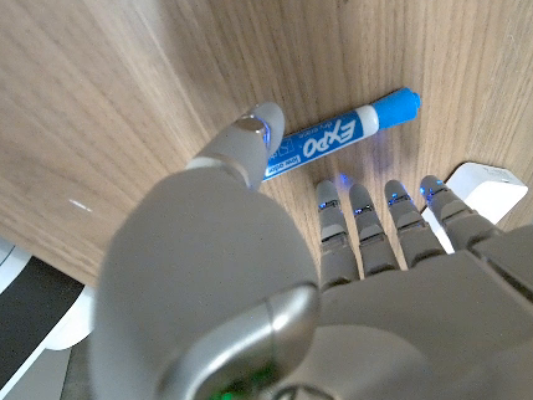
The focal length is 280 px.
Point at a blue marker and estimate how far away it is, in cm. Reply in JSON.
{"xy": [338, 132], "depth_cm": 15.8}
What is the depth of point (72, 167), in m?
0.14
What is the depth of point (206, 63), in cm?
12.7
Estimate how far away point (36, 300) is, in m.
0.38
